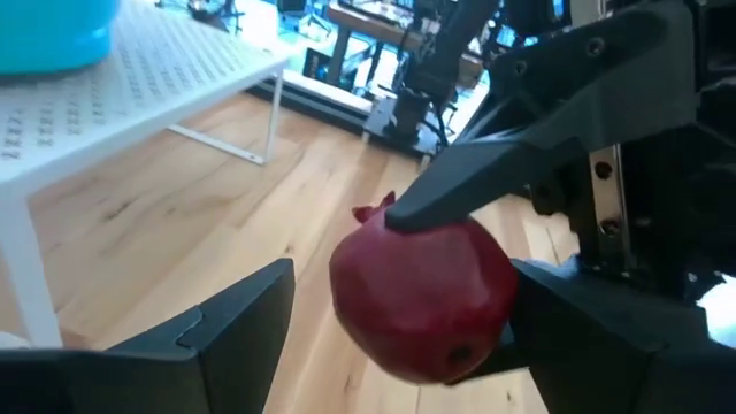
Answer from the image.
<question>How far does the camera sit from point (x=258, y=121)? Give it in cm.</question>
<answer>About 56.9 centimeters from the camera.</answer>
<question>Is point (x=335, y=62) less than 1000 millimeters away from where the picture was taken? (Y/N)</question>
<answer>N</answer>
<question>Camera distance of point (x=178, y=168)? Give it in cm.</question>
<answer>Its depth is about 41.6 centimeters.</answer>
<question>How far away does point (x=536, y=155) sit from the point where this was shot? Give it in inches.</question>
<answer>About 3.8 inches.</answer>
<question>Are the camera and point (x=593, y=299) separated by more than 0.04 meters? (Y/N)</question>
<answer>Y</answer>
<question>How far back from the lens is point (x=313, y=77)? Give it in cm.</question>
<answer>233.1 centimeters from the camera.</answer>
